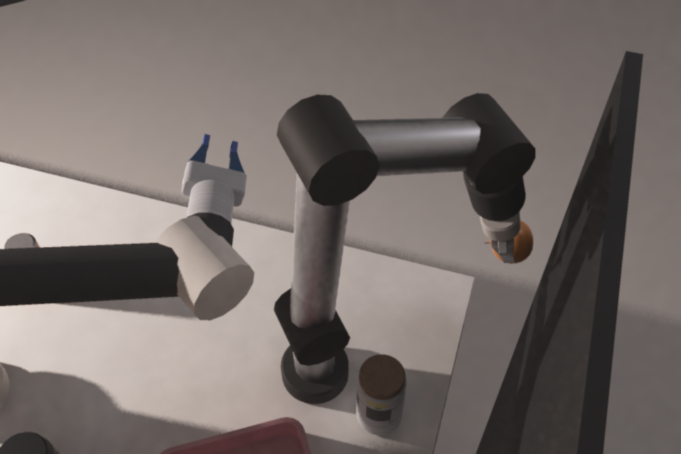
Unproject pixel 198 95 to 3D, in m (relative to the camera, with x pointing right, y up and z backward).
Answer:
(-0.538, 0.500, -2.887)

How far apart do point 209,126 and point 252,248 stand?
4.954 feet

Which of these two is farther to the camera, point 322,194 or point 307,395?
point 307,395

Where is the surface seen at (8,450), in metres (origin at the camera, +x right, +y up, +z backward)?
(-0.456, -0.307, -1.046)

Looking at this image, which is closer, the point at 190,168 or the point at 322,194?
the point at 322,194

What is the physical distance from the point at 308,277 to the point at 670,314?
171.2 cm

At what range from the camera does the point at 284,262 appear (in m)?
1.35

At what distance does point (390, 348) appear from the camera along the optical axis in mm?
1247

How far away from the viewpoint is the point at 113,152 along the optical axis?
2714mm

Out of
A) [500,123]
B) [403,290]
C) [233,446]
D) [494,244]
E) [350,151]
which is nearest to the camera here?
[350,151]

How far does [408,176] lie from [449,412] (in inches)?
34.18

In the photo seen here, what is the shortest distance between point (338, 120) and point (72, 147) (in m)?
2.17

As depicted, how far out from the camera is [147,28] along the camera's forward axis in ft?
10.25

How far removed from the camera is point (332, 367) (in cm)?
117.3

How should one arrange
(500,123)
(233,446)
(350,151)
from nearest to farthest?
(350,151), (500,123), (233,446)

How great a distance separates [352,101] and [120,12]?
1113 millimetres

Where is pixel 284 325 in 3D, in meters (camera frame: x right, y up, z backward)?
(-0.079, -0.140, -1.074)

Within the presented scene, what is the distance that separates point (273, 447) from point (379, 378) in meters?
0.21

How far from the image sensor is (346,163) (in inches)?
30.58

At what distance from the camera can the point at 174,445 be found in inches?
45.39

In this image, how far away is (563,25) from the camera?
311.6 cm

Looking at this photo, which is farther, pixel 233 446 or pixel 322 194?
pixel 233 446

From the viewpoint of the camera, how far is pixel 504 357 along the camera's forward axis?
7.280 feet
